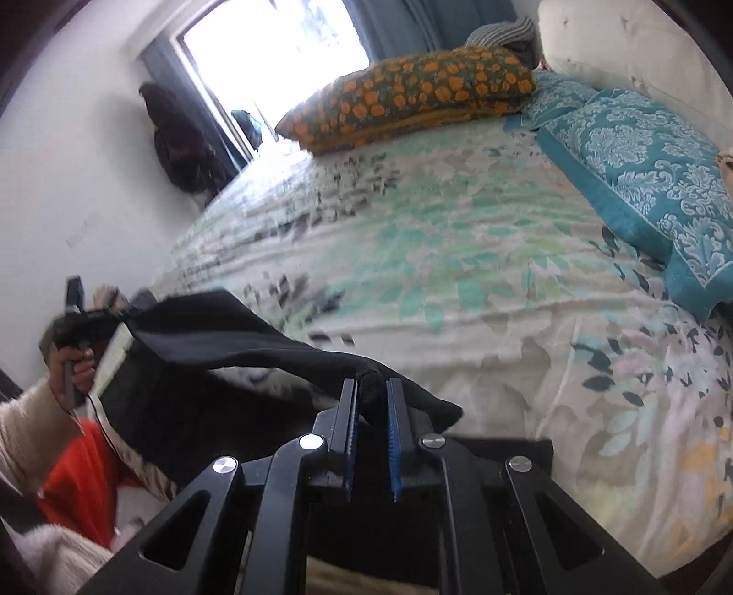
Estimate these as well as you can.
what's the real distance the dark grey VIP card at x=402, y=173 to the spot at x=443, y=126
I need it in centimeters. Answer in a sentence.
I can't spot any dark grey VIP card.
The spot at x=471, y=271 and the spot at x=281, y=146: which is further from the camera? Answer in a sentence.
Of the pair the spot at x=471, y=271 and the spot at x=281, y=146, the one farther out is the spot at x=281, y=146.
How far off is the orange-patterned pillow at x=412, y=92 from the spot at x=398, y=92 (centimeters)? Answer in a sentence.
distance from the spot at x=398, y=92 to the orange-patterned pillow at x=412, y=92 is roughly 4.6 centimeters
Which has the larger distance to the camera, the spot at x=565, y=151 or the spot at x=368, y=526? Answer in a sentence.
From the camera's viewpoint, the farther of the spot at x=565, y=151 and the spot at x=368, y=526 is the spot at x=565, y=151.
